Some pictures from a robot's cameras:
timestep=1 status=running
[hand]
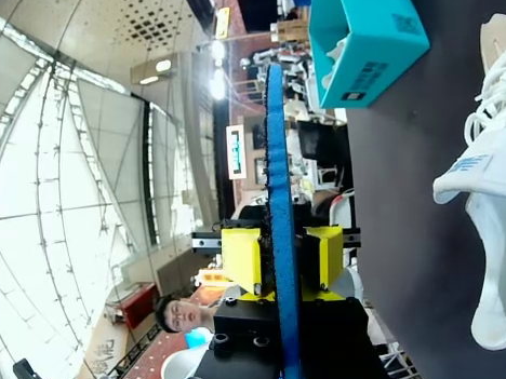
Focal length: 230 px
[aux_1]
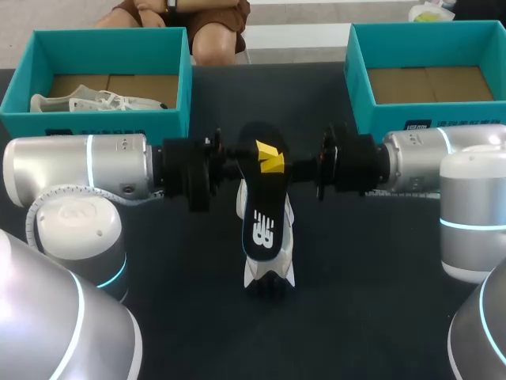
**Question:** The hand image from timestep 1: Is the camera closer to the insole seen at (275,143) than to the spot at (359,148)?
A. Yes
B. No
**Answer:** A

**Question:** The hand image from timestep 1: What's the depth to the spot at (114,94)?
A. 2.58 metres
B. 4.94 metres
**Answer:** B

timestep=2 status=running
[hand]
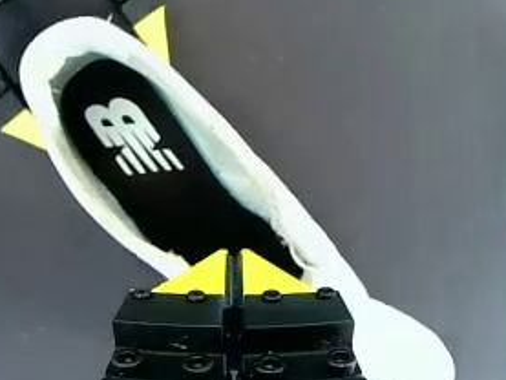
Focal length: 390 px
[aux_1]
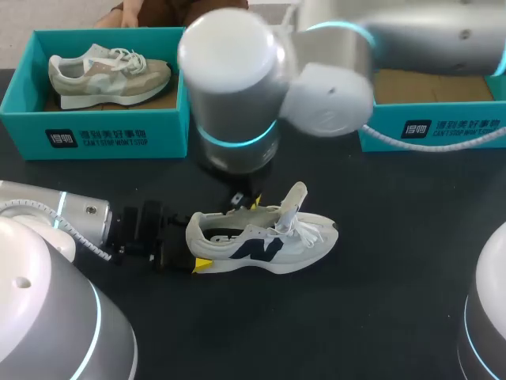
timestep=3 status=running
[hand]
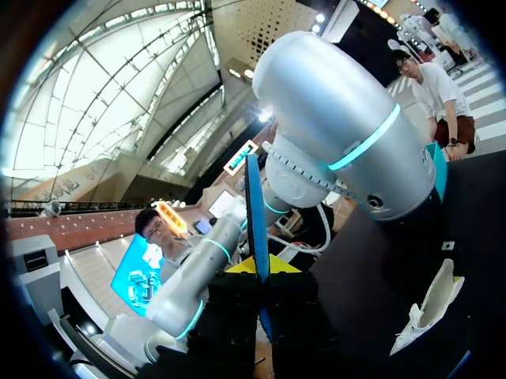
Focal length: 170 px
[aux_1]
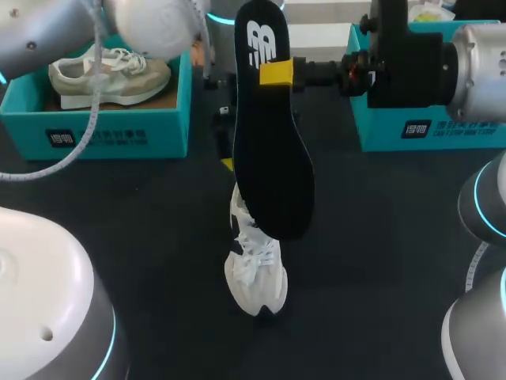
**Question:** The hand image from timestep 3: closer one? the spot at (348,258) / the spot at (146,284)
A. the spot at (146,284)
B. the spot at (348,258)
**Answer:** B

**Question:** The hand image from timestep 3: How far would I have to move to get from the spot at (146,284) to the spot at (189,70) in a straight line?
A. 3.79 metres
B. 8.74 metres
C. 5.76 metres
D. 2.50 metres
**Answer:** C

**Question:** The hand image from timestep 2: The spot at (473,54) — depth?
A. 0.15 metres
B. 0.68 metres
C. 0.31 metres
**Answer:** C

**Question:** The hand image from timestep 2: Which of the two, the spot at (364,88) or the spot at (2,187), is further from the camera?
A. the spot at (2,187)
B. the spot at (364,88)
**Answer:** B

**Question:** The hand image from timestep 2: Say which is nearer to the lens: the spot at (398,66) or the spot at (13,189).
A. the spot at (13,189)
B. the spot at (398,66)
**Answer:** A

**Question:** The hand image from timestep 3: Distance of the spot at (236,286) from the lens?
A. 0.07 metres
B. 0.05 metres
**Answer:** A

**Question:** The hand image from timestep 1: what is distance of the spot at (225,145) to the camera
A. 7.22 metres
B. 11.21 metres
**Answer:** A

